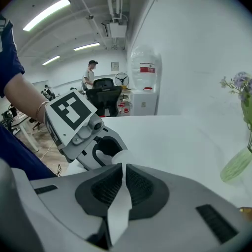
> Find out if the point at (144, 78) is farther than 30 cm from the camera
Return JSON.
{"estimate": true}
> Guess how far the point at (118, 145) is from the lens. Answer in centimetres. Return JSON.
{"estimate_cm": 17.7}
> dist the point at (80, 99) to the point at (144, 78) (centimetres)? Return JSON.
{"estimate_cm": 86.5}
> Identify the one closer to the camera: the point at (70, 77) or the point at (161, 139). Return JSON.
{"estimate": "point at (161, 139)"}
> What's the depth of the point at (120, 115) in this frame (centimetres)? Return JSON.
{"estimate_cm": 139.3}
